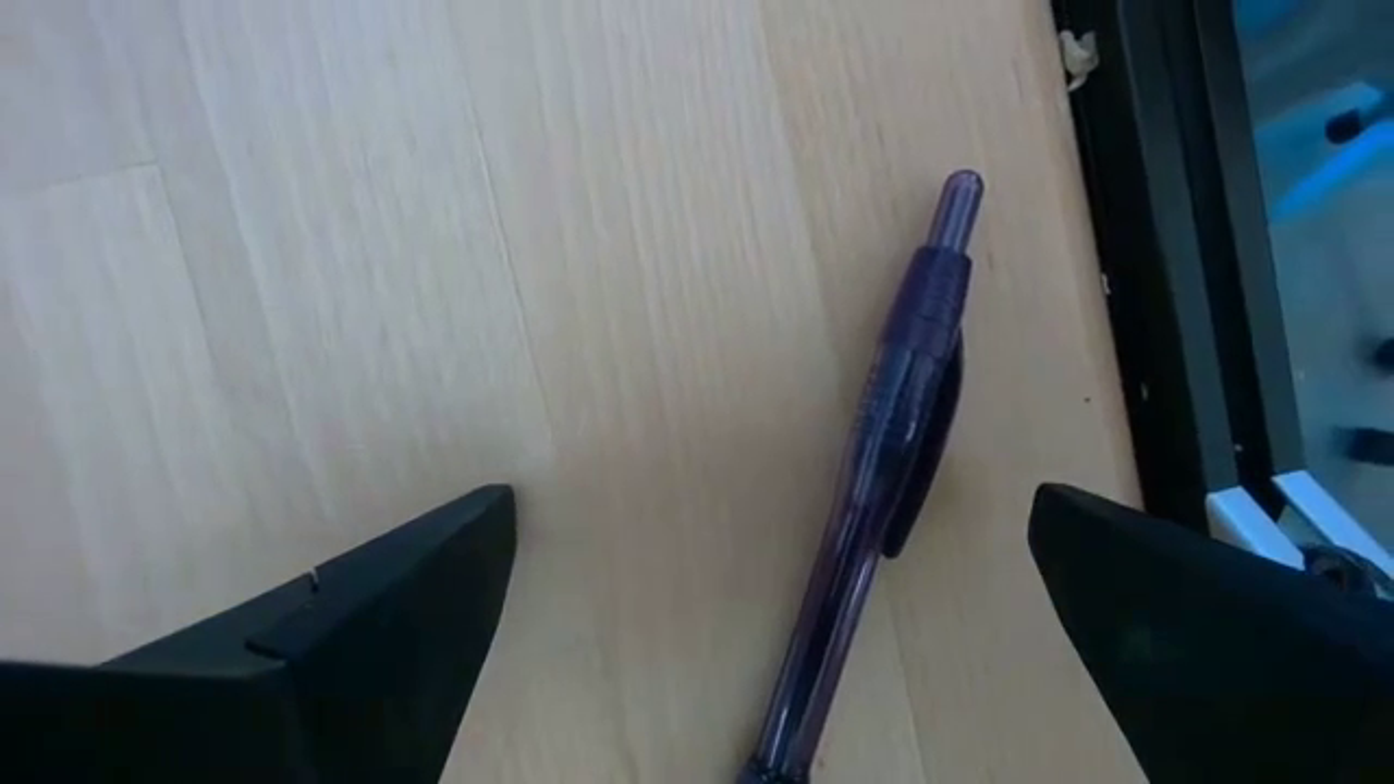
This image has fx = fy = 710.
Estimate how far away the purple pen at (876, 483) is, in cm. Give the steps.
Actual size ≈ 1.3 cm
Endpoints: (841, 472), (923, 499)
Apparent size = √((923 − 841)² + (499 − 472)²) = 86 px
Distance from the camera = focal length × actual size / apparent size = 710 × 1.3 / 86 = 10.7 cm
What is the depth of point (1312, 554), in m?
0.105
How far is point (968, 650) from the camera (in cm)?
11.6
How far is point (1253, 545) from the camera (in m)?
0.106
